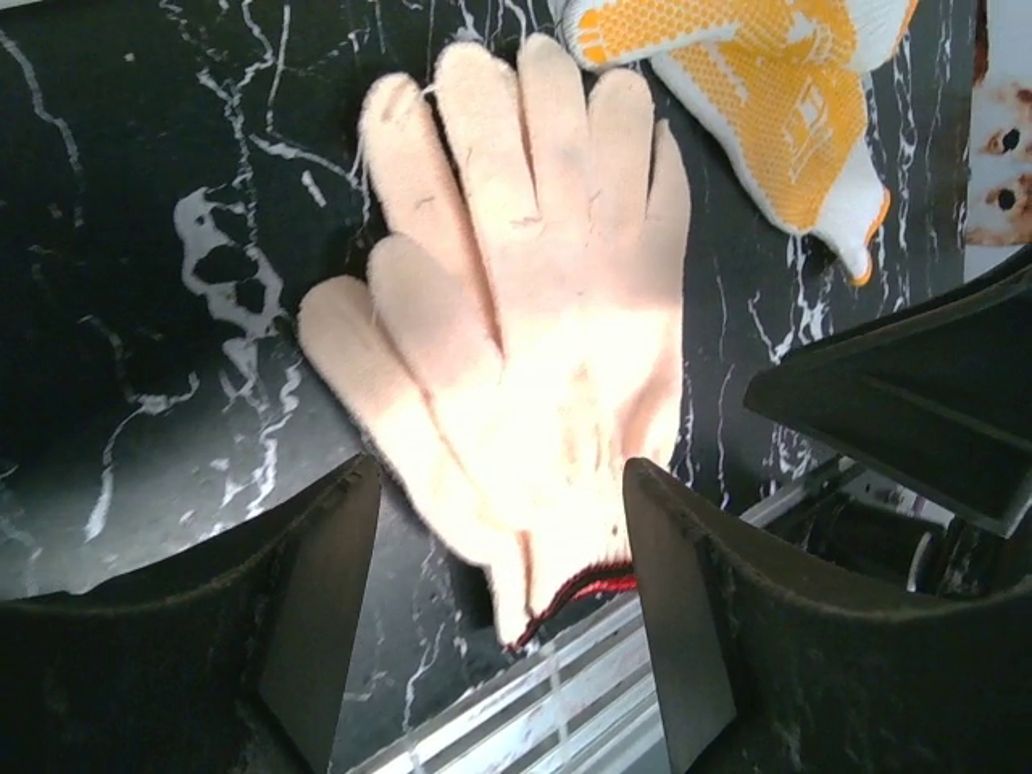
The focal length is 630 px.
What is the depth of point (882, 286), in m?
0.431
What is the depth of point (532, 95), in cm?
21.9
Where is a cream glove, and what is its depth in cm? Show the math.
Position in the image: (532, 321)
Opposite edges: (480, 568), (503, 62)
Size in pixels = √((503 - 480)² + (568 - 62)²) = 507 px
True size ≈ 17.6 cm
Distance from the camera = focal length × true size / size in pixels = 630 × 17.6 / 507 = 21.9 cm
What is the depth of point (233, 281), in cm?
18.1
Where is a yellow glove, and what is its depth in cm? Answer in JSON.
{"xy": [760, 81], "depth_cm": 30.8}
